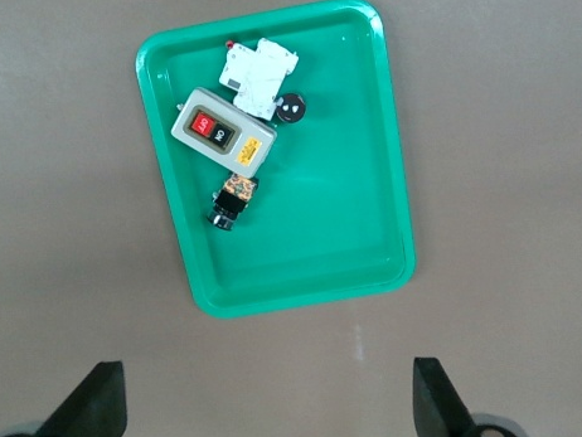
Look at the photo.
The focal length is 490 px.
end effector advance needed to reach the green tray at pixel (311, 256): 423 mm
the green tray horizontal offset from tool tip: right: 21 mm
